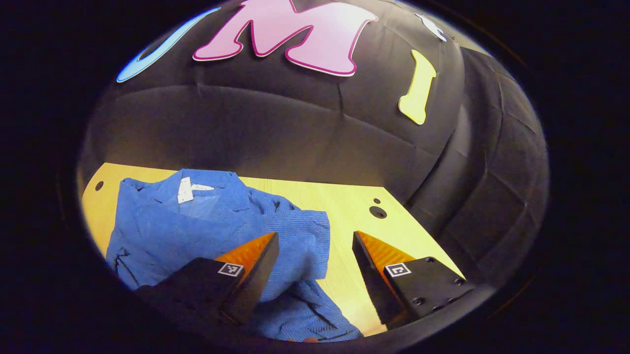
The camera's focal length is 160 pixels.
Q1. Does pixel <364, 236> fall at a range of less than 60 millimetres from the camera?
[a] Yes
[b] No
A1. b

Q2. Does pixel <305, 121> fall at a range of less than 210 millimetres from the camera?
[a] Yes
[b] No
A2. b

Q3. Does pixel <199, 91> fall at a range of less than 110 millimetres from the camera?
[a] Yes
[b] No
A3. b

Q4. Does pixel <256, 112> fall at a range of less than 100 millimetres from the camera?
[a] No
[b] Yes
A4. a

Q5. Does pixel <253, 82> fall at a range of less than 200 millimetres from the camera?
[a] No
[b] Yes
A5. a

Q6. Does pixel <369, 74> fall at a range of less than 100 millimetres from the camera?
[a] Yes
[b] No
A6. b

